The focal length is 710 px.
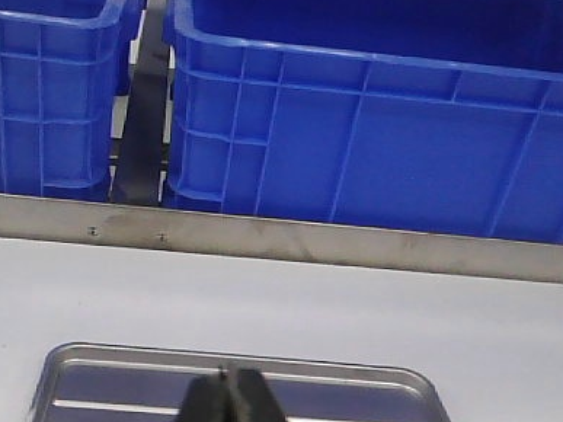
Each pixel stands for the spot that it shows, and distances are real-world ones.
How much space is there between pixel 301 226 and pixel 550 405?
226 millimetres

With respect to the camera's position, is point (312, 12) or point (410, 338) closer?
point (410, 338)

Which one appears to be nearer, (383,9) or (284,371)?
(284,371)

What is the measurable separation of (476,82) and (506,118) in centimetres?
4.3

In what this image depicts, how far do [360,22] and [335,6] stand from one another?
0.035 metres

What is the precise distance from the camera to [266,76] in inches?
21.02

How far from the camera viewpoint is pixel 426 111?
0.562 meters

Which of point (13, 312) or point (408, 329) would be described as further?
point (408, 329)

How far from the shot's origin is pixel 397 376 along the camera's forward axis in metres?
0.460

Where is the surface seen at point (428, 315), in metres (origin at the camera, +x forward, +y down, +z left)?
(0.556, 0.079, -0.111)

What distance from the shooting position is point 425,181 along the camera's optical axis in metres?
0.597

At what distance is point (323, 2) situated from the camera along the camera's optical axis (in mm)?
823

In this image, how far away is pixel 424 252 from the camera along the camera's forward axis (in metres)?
0.621

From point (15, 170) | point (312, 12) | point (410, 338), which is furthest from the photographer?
point (312, 12)

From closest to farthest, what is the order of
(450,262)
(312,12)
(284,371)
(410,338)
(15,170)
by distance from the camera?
(284,371), (410,338), (15,170), (450,262), (312,12)

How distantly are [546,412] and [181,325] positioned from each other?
0.240 metres

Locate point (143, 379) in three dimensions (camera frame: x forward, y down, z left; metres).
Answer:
(0.423, 0.101, 0.083)

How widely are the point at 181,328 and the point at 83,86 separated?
194mm

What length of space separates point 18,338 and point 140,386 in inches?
3.61

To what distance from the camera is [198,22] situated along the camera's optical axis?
0.812 m

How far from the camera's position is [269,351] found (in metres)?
0.478

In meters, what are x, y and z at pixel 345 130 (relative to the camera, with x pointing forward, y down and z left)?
(0.565, -0.062, -0.049)

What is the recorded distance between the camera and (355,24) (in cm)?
84.0
